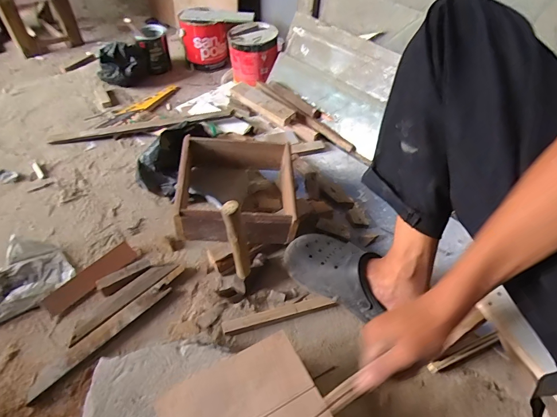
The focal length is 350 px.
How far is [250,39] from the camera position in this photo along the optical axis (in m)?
1.075

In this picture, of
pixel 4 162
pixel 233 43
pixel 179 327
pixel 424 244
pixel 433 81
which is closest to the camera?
pixel 433 81

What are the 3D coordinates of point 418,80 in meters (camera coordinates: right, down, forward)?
(0.207, -0.190, 0.520)

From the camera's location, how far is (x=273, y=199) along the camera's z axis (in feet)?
2.702

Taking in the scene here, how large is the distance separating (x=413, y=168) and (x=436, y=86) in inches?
4.72

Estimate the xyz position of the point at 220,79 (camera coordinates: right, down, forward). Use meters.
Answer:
(-0.193, -0.431, 1.171)

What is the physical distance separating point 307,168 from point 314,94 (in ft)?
0.790

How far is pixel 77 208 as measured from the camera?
0.783 metres

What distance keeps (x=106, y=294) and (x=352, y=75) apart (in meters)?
0.794

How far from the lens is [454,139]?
476mm

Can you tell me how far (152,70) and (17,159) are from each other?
47.7cm

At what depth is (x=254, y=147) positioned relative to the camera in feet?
2.464

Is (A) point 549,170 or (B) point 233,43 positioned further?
(B) point 233,43

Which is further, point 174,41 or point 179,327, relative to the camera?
point 174,41

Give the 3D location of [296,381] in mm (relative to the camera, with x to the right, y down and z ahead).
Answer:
(26, 243, 493)

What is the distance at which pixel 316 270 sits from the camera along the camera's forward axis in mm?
624

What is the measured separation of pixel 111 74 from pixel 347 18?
0.705 meters

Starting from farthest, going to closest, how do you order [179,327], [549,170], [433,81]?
1. [179,327]
2. [433,81]
3. [549,170]

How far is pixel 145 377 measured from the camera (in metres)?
0.500

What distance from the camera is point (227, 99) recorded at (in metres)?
1.052

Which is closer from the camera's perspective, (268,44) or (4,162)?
(4,162)

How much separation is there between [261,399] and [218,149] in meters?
0.478

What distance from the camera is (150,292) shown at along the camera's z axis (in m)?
0.642
